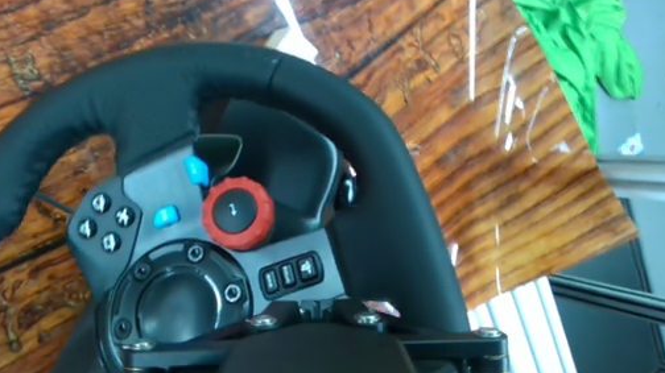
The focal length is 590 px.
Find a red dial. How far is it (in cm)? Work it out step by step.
Position in the image: (239, 202)
Opposite edges: (202, 213), (273, 213)
Size in pixels = 273 - 202 = 71 px
Actual size ≈ 3.5 cm
Depth = focal length · actual size / size in pixels = 590 · 3.5 / 71 = 29.1 cm
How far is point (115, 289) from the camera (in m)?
0.296
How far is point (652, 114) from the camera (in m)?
2.500
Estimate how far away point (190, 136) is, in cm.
31.3
